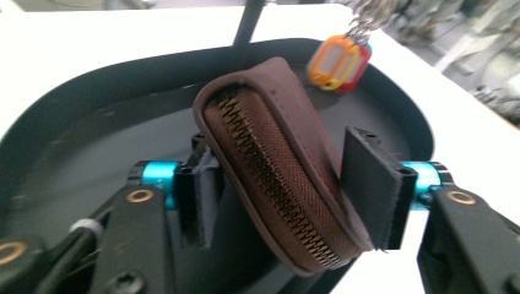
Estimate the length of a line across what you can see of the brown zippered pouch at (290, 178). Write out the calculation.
Real span ≈ 7.7 cm
Edge pixels: (233, 74), (338, 267)
Span in pixels = √((338 − 233)² + (267 − 74)²) = 220 px
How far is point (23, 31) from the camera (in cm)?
18.6
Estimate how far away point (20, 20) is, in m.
0.19
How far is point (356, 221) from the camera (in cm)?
9.5
